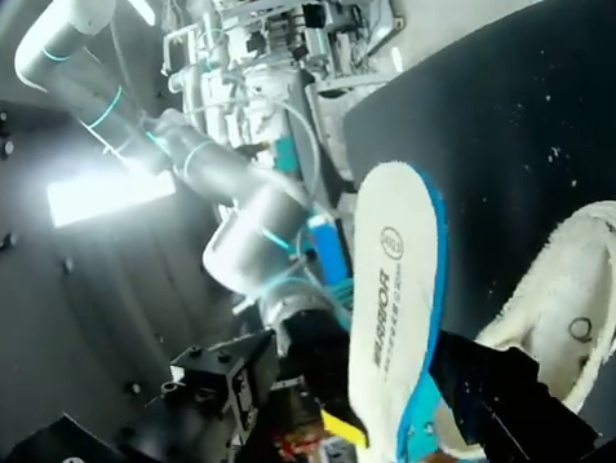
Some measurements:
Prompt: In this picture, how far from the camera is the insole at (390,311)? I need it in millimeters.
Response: Close to 102 millimeters.

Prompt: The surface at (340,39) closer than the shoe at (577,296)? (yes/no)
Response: No

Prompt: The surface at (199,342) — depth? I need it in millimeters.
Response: Roughly 3915 millimeters from the viewpoint.

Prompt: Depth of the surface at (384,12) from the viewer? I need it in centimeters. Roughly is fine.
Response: Depth: 128 centimeters.

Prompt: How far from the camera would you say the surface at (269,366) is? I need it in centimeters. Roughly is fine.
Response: About 10 centimeters from the camera.

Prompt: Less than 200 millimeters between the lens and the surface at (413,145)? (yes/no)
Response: No

